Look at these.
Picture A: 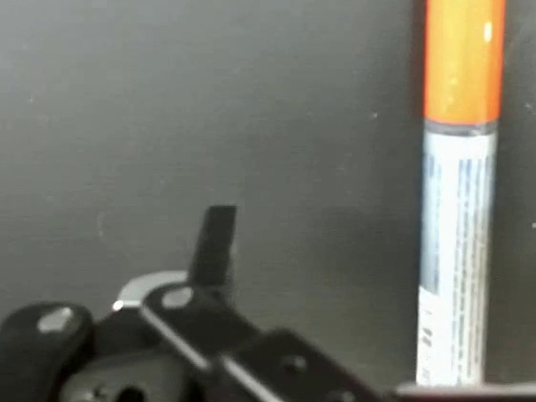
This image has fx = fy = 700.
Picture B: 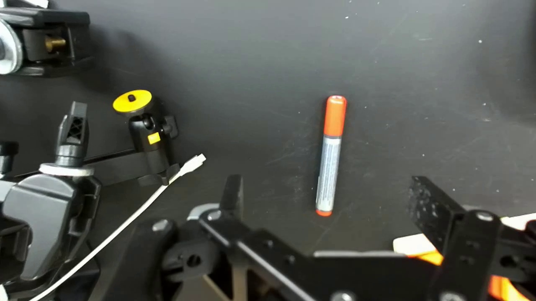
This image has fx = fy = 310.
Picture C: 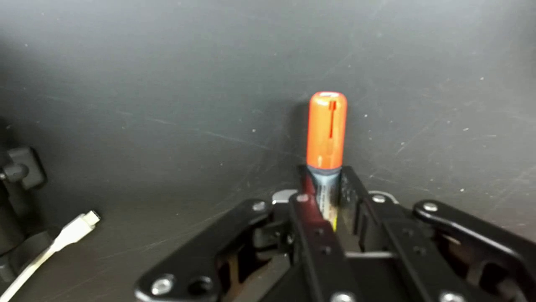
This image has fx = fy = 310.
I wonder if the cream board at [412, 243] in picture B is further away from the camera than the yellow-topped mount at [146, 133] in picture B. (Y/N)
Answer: Y
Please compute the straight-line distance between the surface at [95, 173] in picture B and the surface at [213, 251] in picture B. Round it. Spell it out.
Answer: Twenty-one centimetres
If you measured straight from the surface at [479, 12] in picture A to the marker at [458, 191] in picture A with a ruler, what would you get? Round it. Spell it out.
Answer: Five centimetres
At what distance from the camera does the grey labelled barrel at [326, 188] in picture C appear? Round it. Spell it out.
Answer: Sixteen centimetres
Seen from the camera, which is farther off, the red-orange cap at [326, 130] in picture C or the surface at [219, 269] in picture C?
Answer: The red-orange cap at [326, 130] in picture C
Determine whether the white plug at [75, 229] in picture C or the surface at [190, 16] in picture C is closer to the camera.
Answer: The surface at [190, 16] in picture C
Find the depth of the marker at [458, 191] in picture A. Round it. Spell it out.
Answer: Eighteen centimetres
